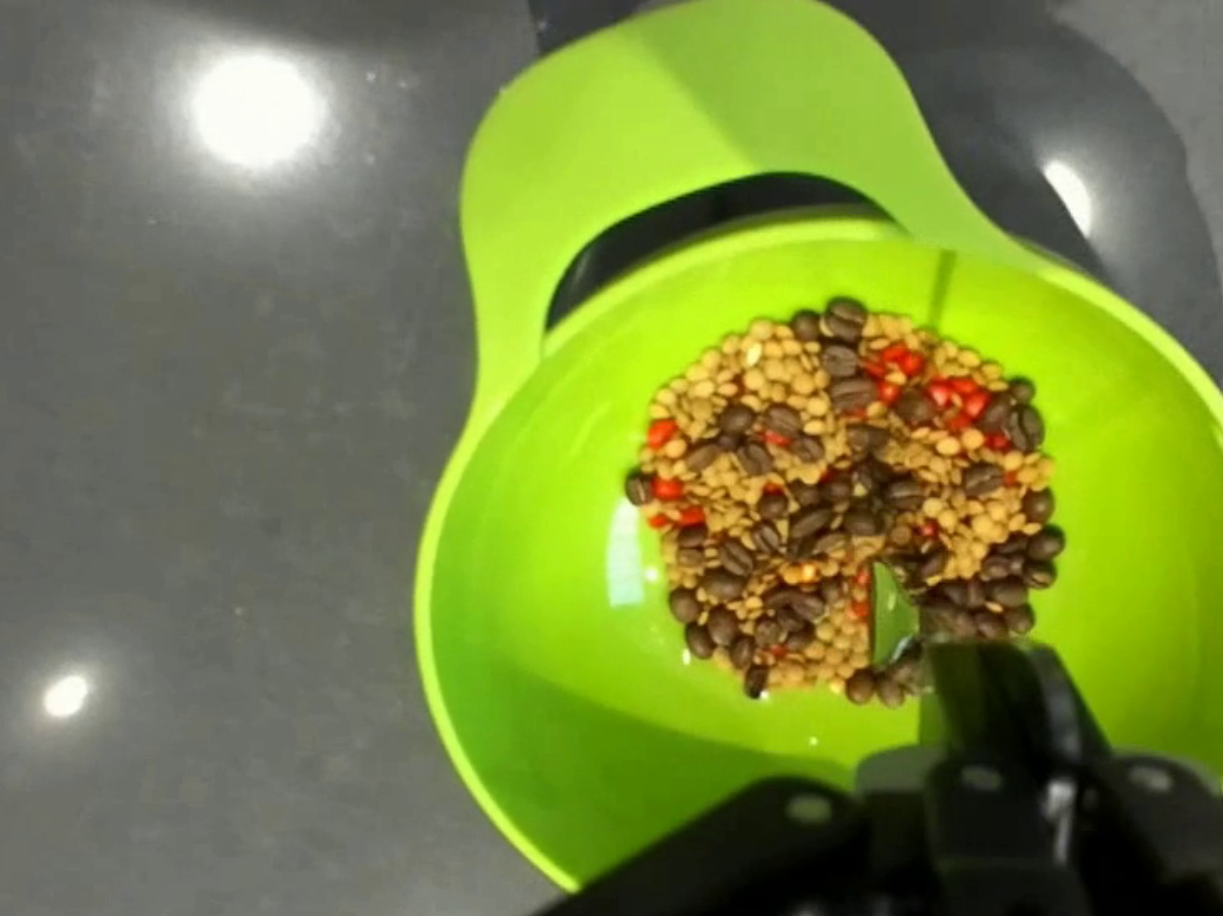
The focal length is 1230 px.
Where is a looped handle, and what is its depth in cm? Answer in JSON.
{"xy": [729, 89], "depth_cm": 21.2}
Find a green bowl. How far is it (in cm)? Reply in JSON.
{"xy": [610, 734], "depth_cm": 33.7}
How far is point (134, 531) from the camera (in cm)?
35.9
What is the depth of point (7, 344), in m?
0.331
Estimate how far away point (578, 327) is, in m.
0.232
